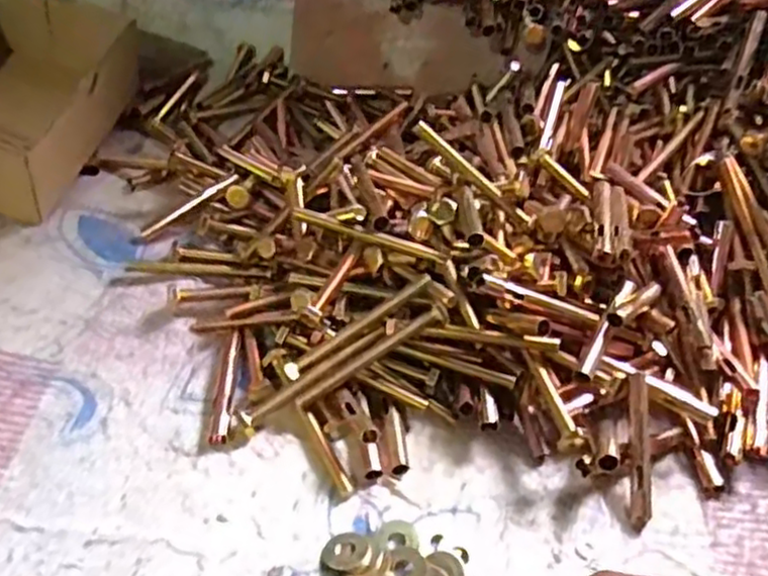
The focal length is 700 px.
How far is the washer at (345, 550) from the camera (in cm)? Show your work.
Opposite edges: (320, 554), (369, 554)
Real span ~ 2.5 cm
Span in pixels = 369 - 320 = 49 px
Depth = focal length * real span / span in pixels = 700 * 2.5 / 49 = 35.7 cm
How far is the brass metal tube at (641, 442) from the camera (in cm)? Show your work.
Opposite edges: (640, 372), (639, 532)
Real span ~ 9.4 cm
Span in pixels = sqrt((640 - 639)**2 + (532 - 372)**2) = 160 px
Depth = focal length * real span / span in pixels = 700 * 9.4 / 160 = 41.1 cm
